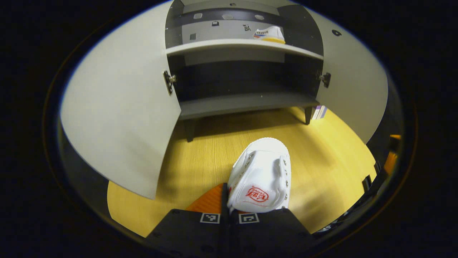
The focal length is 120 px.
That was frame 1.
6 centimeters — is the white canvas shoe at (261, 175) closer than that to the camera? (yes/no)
No
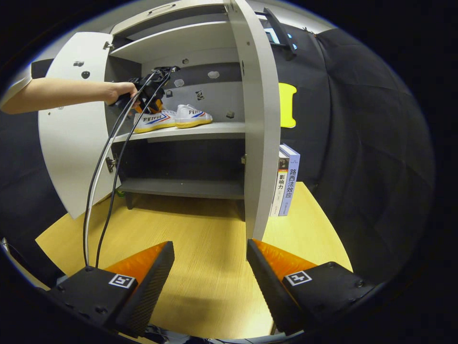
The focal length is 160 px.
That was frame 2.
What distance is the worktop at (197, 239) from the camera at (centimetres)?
Roughly 40.9 centimeters from the viewpoint.
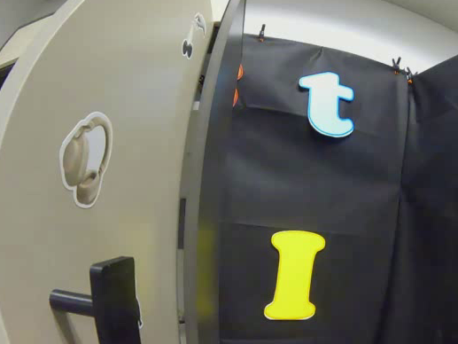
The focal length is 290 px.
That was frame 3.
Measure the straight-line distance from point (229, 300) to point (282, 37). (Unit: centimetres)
Around 103.8 centimeters, point to point.
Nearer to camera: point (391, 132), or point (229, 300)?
Point (229, 300), it seems.
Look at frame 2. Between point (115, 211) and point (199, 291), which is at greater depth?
The farther one is point (115, 211).
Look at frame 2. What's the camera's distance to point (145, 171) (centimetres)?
I'd estimate 59.8 centimeters.
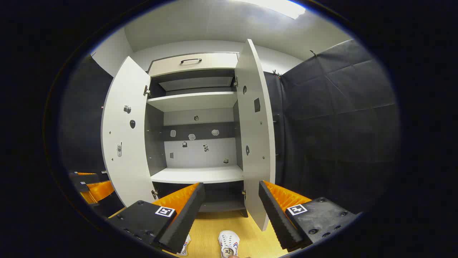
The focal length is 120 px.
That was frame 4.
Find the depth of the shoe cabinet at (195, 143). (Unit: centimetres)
Approximately 73.7 centimeters.
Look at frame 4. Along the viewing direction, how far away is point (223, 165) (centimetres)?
About 73.0 centimeters from the camera.
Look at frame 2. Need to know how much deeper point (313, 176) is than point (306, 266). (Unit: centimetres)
Point (313, 176) sits 89.2 centimeters further back.
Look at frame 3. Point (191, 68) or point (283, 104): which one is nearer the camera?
Point (191, 68) is nearer.
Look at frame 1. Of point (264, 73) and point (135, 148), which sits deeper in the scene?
I think point (264, 73).
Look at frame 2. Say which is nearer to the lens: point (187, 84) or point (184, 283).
It looks like point (184, 283) is nearer.
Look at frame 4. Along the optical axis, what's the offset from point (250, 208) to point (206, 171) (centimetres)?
Roughly 21.0 centimeters farther from the camera.
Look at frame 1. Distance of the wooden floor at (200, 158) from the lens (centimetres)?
Roughly 31.1 centimeters.
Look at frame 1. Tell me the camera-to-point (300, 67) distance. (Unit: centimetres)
Estimated at 34.1 centimeters.
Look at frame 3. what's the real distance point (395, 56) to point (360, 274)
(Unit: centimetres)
roughly 106.2 centimeters
